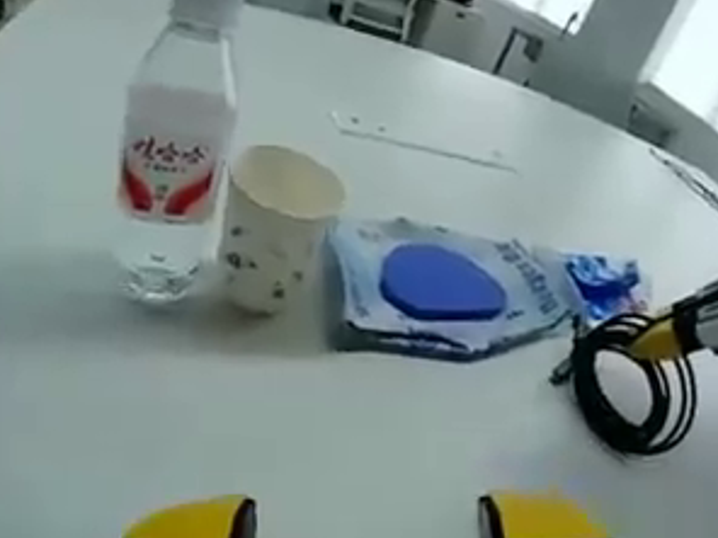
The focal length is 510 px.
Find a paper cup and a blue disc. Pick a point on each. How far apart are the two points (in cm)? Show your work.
Paper cup: at (277, 226), depth ≈ 25.0 cm
Blue disc: at (440, 287), depth ≈ 36.8 cm
Difference across the image ≈ 10.1 cm
Depth difference = 36.8 - 25.0 = 11.8 cm
Distance = √(difference across the image² + depth difference²) = √(10.1² + 11.8²) = 15.5 cm
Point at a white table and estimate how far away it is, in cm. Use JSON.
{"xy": [15, 427], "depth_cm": 18.4}
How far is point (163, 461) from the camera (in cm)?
20.6
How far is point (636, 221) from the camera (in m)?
0.755
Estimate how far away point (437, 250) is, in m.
0.405
